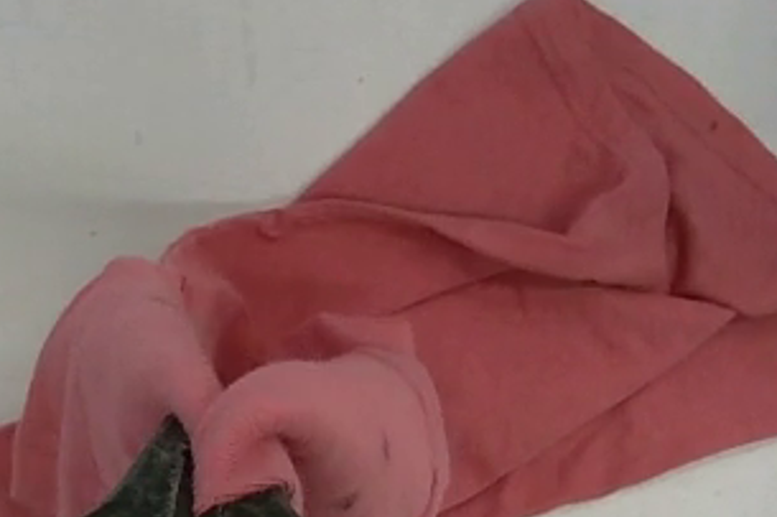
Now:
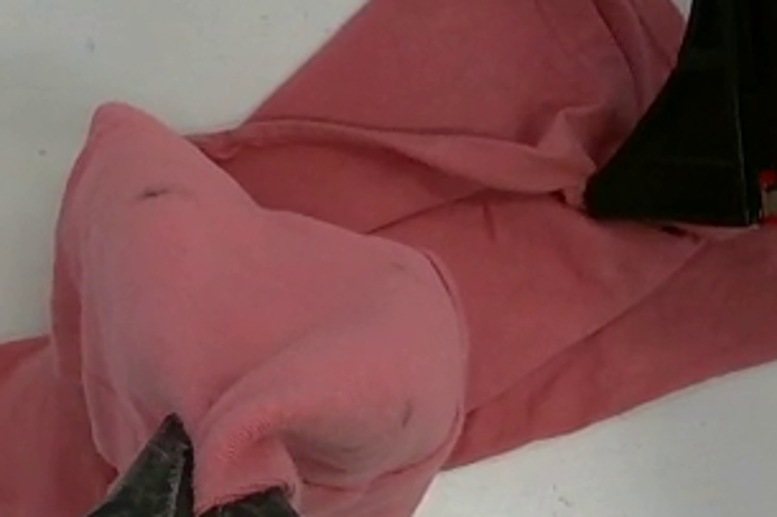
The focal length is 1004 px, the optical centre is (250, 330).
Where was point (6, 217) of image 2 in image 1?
[64, 289]
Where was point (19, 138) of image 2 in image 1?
[78, 215]
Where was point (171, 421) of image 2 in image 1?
on the gripper
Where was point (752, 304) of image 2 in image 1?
[770, 380]
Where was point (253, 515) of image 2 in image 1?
on the gripper
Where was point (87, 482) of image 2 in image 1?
out of view
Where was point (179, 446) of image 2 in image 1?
on the gripper
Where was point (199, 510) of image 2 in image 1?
on the gripper
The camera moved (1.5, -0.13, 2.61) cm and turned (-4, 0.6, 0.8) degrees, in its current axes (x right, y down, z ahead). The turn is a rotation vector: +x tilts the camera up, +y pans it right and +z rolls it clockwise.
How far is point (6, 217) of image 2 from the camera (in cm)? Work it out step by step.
In image 1: (64, 289)
Lens distortion: small
With the camera's turn undone = (64, 289) rotated by (4, -0.6, -0.8) degrees = (51, 221)
Shift in x = 51 - 6 = 45 px
Pixels from centre = 51 - 250 = -199 px
Depth = (focal length * move right - pixels from centre * move ahead) / shift = (1004 * 1.5 - (-199) * 2.61) / 45 = (1506 - (-519.39)) / 45 = 2025.39 / 45 = 45.0 cm
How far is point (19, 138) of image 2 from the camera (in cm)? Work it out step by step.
In image 1: (78, 215)
Lens distortion: small
With the camera's turn undone = (78, 215) rotated by (4, -0.6, -0.8) degrees = (63, 146)
Shift in x = 63 - 19 = 44 px
Pixels from centre = 63 - 250 = -187 px
Depth = (focal length * move right - pixels from centre * move ahead) / shift = (1004 * 1.5 - (-187) * 2.61) / 44 = (1506 - (-488.07)) / 44 = 1994.07 / 44 = 45.3 cm
